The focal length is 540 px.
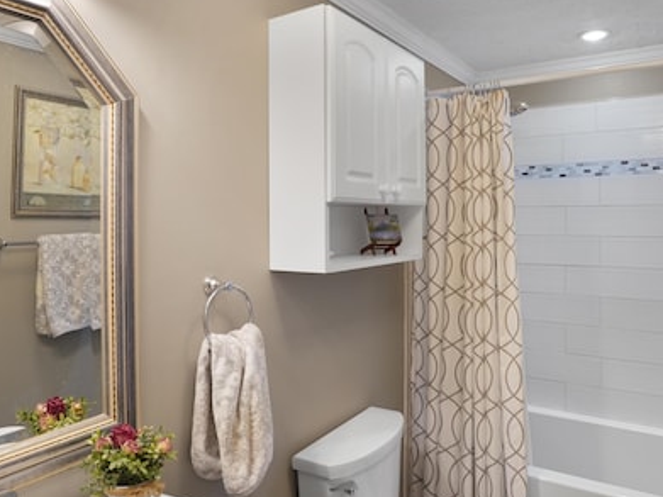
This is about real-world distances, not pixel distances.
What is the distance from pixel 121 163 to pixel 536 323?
253 centimetres

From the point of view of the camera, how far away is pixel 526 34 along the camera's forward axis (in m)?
2.53

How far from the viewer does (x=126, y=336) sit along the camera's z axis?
1276 mm

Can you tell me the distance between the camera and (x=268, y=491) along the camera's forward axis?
169 centimetres

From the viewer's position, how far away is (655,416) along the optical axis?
2741 mm

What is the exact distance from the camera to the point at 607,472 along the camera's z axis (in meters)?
2.75

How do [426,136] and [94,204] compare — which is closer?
[94,204]

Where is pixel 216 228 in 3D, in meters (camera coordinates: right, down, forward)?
(-0.32, -0.06, 1.53)

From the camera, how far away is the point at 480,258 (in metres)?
2.17

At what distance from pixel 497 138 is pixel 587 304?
1294 millimetres

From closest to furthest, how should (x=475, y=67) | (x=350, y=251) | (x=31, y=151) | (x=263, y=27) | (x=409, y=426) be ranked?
(x=31, y=151) < (x=263, y=27) < (x=350, y=251) < (x=409, y=426) < (x=475, y=67)

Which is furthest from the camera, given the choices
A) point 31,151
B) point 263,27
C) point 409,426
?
point 409,426

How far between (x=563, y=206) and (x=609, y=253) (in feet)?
1.14

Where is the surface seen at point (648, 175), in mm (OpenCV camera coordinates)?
(1611, -370, 2744)

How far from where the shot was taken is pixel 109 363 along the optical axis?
1.26m

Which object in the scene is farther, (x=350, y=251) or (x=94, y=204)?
(x=350, y=251)

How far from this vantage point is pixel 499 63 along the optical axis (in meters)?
2.99

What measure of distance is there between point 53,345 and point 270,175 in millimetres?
798

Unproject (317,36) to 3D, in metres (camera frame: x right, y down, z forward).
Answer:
(-0.04, -0.63, 1.62)

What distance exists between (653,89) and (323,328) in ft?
6.95

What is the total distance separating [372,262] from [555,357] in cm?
169

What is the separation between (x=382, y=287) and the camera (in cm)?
234
